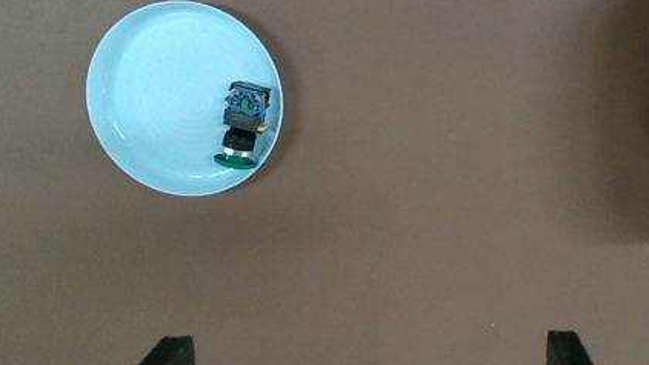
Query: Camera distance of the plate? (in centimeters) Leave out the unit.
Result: 56.9
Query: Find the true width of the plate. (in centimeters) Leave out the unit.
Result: 18.5
